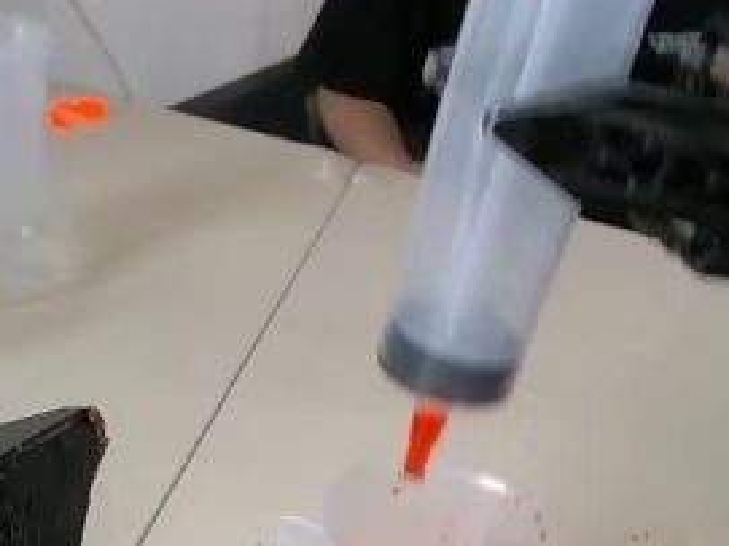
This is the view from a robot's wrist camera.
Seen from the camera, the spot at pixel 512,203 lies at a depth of 24.9 cm.
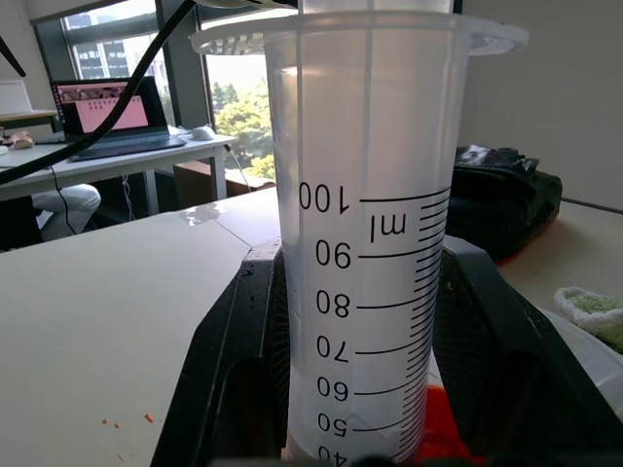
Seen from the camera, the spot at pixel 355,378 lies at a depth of 7.5 cm.
